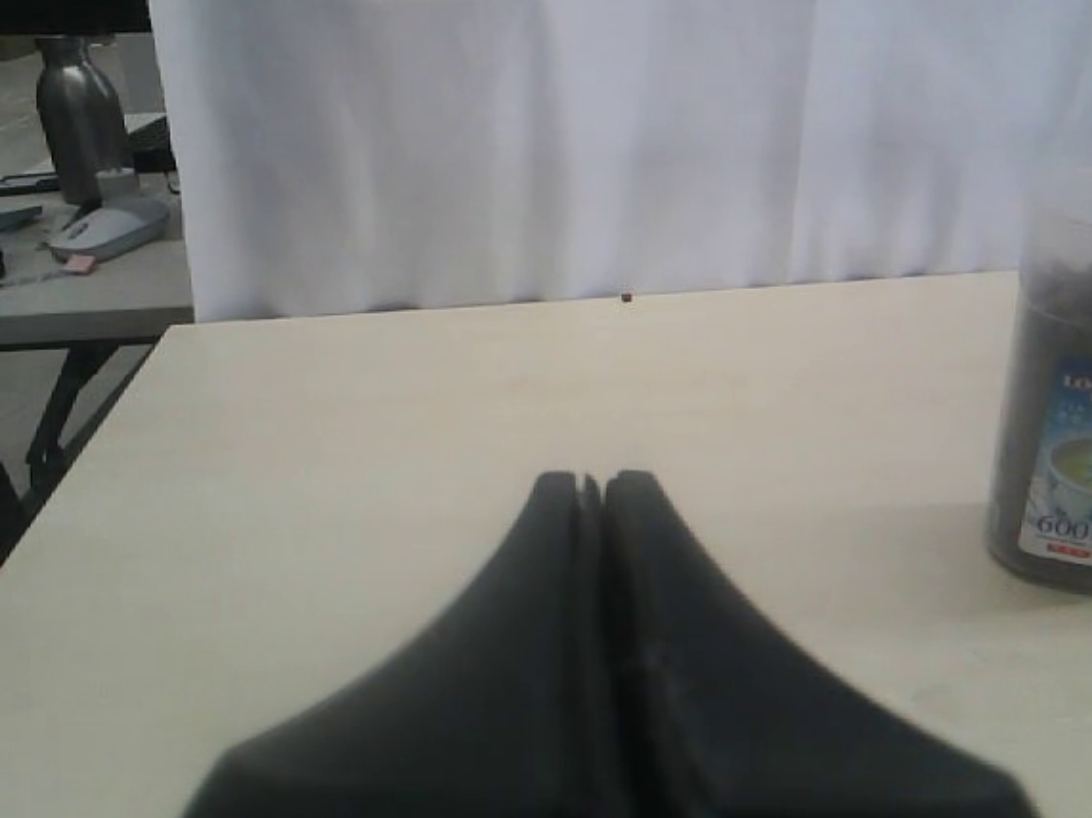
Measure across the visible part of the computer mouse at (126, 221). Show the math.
Physical size ≈ 11.8 cm
Endpoints: (56, 255), (165, 204)
Apparent size = sqrt((165 - 56)^2 + (255 - 204)^2) = 120 px
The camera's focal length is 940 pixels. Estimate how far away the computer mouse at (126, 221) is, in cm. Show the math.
Depth = focal length * physical size / apparent size = 940 * 11.8 / 120 = 92.4 cm
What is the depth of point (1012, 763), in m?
0.334
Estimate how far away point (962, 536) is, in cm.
44.6
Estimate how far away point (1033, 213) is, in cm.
37.5
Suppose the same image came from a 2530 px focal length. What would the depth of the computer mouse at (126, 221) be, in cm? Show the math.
Depth = focal length * physical size / apparent size = 2530 * 11.8 / 120 = 248.8 cm
